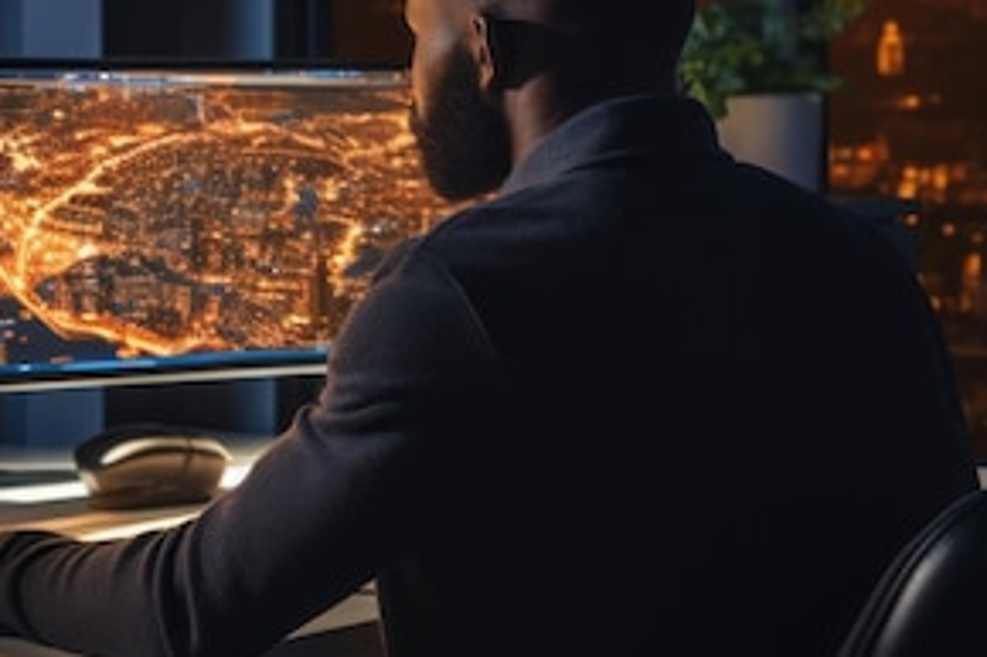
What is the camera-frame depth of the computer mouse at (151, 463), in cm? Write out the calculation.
Edge pixels: (77, 472), (230, 459)
Real size across the view ≈ 16.7 cm
Size in pixels = √((230 − 77)² + (472 − 459)²) = 154 px
Focal length ≈ 2690 px
Distance from the camera = focal length × real size ÷ size in pixels = 2690 × 16.7 ÷ 154 = 291.7 cm
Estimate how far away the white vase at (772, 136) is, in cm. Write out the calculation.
Edge pixels: (719, 138), (826, 138)
Real size across the view ≈ 13.9 cm
Size in pixels = 826 − 719 = 107 px
Distance from the camera = focal length × real size ÷ size in pixels = 2690 × 13.9 ÷ 107 = 349.4 cm
